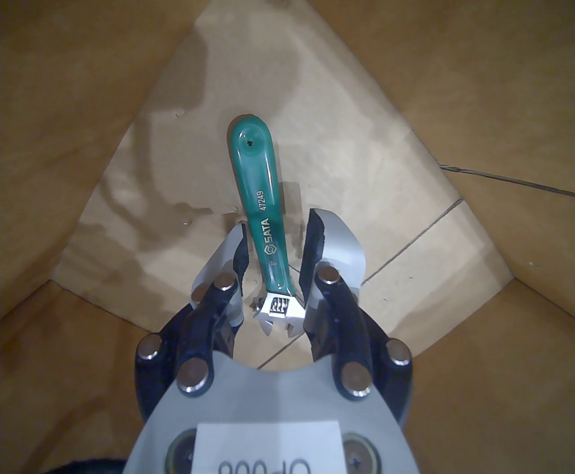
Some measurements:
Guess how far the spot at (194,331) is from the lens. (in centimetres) 6.9
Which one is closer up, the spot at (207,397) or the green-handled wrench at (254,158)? spot at (207,397)
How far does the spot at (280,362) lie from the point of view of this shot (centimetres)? 19.5
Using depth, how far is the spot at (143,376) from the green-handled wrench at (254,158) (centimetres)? 10.3
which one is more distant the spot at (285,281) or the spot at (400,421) spot at (285,281)
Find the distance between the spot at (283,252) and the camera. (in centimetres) 14.5
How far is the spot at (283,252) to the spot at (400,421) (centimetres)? 10.3
